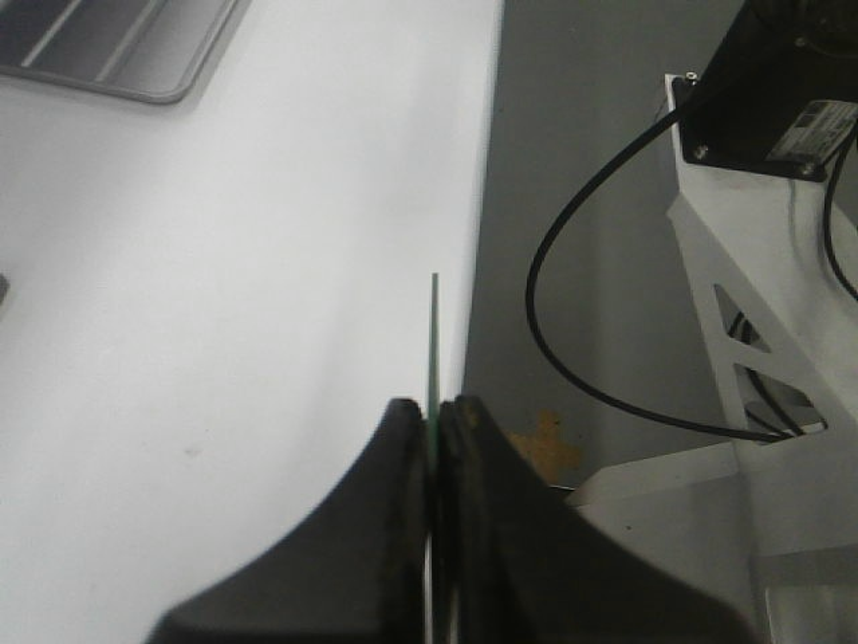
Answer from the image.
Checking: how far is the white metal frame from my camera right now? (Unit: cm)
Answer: about 41.8 centimetres
